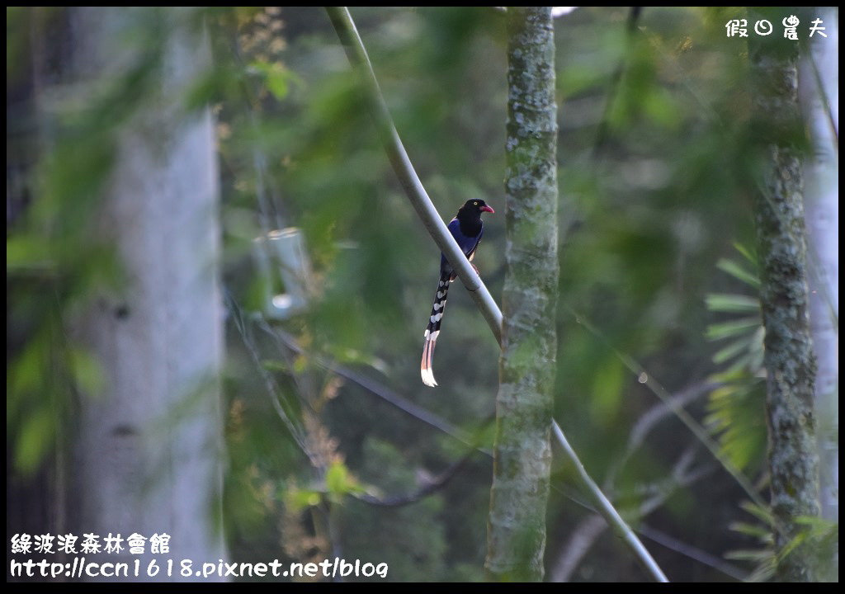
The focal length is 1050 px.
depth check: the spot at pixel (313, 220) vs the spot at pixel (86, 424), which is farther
the spot at pixel (86, 424)

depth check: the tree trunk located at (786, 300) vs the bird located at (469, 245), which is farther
the bird

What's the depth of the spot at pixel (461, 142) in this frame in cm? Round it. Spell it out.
one hundred fifty-three centimetres

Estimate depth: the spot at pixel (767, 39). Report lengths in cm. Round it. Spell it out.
one hundred fifty-two centimetres

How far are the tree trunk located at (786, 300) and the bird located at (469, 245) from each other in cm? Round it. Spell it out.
one hundred sixteen centimetres

